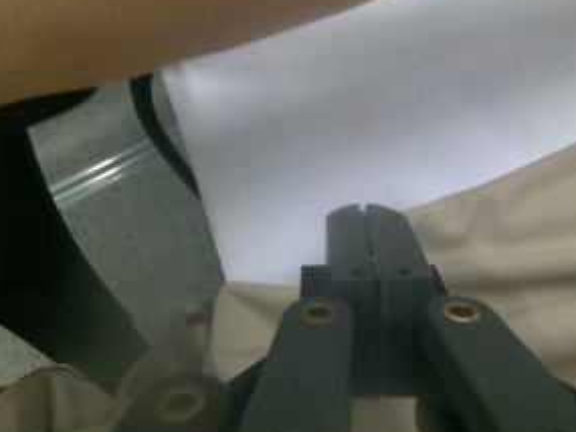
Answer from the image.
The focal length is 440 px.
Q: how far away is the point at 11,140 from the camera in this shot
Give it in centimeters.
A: 20.0 centimeters.
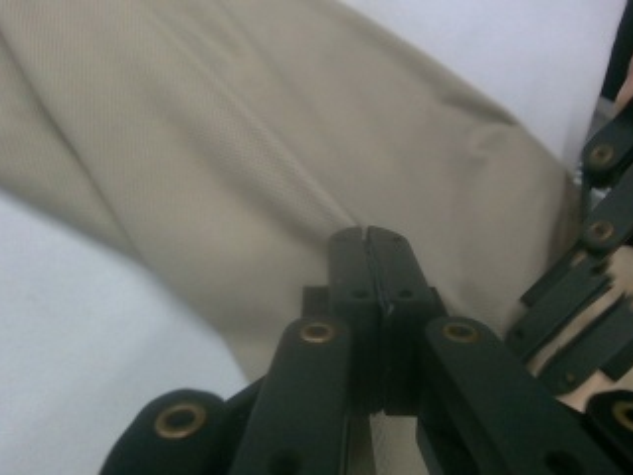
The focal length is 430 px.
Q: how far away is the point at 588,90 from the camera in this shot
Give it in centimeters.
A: 23.8 centimeters.
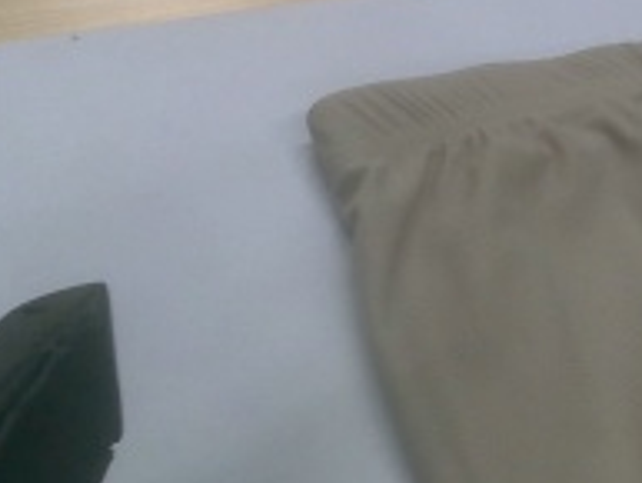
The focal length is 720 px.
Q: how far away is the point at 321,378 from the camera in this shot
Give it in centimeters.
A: 15.6 centimeters.
